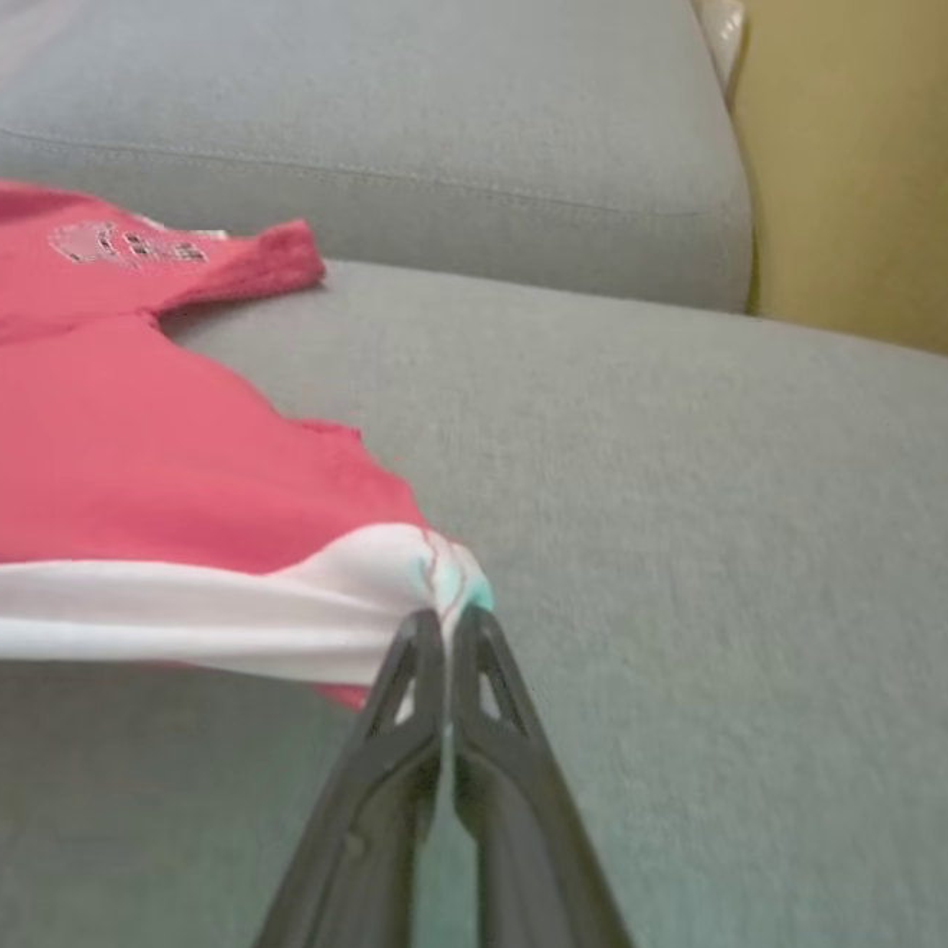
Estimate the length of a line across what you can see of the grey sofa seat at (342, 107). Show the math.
Real span ≈ 50.3 cm
Edge pixels: (24, 67), (740, 159)
Span in the image = √((740 - 24)² + (159 - 67)²) = 722 px
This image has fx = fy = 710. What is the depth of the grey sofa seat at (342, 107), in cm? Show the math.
Distance from the camera = focal length × real span / span in the image = 710 × 50.3 / 722 = 49.5 cm
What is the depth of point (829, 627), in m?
0.21
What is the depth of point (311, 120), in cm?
45.2
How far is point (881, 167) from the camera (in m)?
0.39
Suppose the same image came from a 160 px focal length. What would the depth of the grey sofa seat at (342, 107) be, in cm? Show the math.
Distance from the camera = focal length × real span / span in the image = 160 × 50.3 / 722 = 11.1 cm
